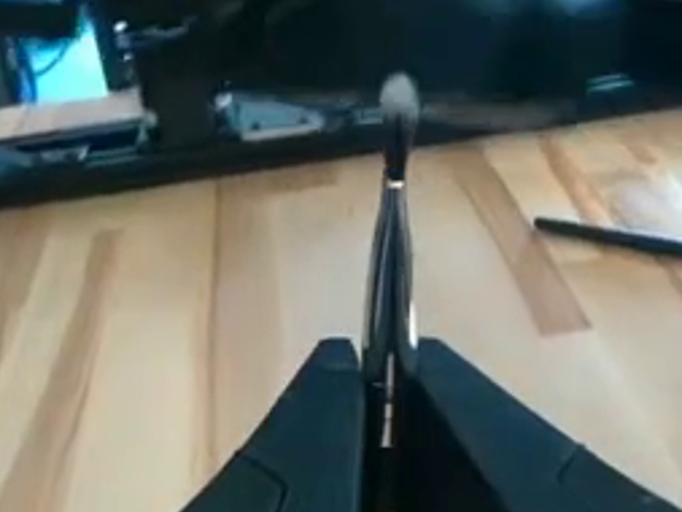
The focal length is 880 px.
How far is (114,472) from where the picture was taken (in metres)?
0.34

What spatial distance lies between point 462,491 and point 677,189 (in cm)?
43.0

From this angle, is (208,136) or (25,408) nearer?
(25,408)

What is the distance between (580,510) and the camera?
0.07 m

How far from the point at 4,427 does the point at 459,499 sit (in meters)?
0.33

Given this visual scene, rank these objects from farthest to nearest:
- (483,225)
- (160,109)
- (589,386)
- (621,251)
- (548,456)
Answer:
(160,109), (483,225), (621,251), (589,386), (548,456)

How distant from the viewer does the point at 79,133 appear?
58.1cm

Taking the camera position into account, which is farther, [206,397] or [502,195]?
[502,195]

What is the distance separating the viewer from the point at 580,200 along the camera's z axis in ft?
1.55

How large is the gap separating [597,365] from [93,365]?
8.62 inches

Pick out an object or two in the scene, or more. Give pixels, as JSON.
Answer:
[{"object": "slim dark brush", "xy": [394, 270]}]

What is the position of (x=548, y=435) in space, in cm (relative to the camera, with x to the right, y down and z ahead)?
(1.8, 1.6, 7.9)

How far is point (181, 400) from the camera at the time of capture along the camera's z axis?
1.210 ft

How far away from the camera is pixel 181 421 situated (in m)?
0.36

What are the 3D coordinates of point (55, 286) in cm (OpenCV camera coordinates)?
(-15.0, 1.6, 45.7)

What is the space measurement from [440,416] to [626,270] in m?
0.35

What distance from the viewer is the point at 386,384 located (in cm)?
10.0

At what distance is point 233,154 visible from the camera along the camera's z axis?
54.4cm
